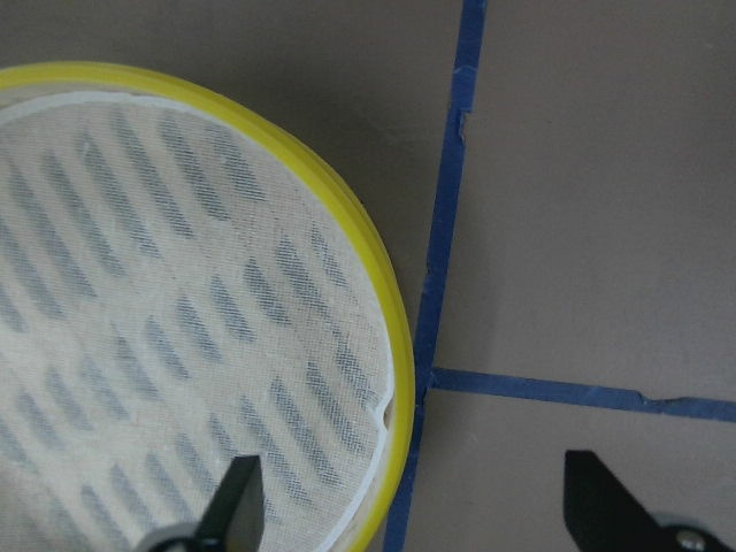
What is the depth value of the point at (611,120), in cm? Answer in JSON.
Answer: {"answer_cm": 22.8}
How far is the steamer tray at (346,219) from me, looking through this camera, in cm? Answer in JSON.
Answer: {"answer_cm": 18.5}
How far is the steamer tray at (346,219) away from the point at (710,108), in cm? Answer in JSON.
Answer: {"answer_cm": 16.8}
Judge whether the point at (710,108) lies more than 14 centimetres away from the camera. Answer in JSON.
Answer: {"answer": true}
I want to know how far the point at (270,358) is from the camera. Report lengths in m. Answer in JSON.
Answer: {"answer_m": 0.224}
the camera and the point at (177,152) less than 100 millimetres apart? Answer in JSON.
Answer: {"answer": false}
